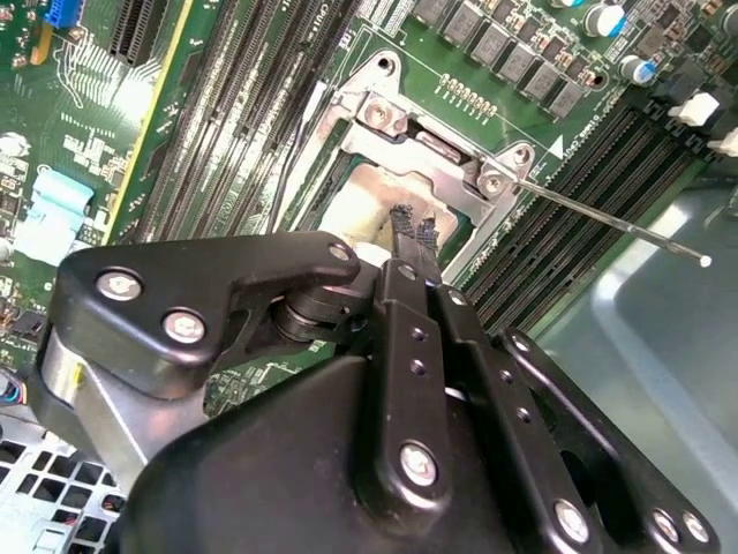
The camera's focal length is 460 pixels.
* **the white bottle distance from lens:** Not in view
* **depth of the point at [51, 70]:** 14 centimetres
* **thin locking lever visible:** Yes
